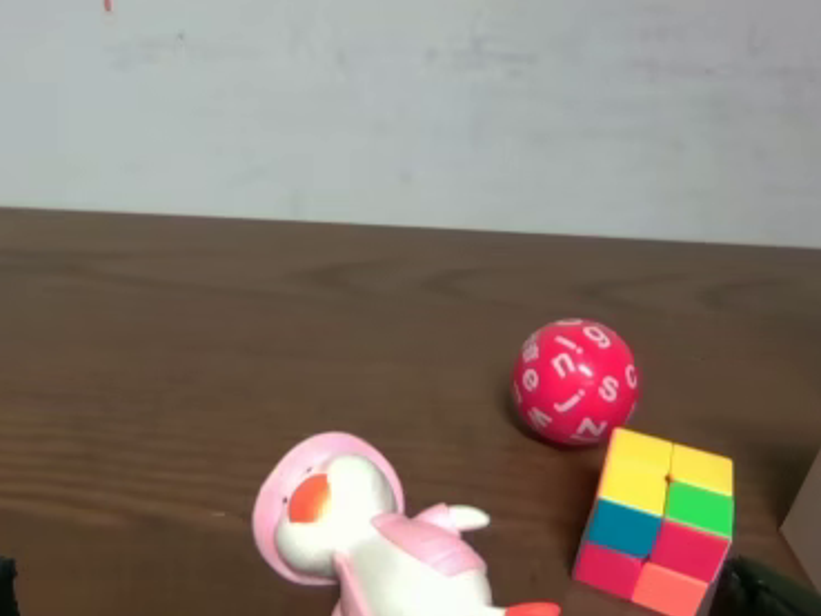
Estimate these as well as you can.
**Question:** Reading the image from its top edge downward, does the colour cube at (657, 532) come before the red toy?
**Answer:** No.

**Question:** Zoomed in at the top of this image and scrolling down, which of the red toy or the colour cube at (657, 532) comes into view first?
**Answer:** The red toy.

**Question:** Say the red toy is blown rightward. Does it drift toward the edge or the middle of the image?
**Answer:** The edge.

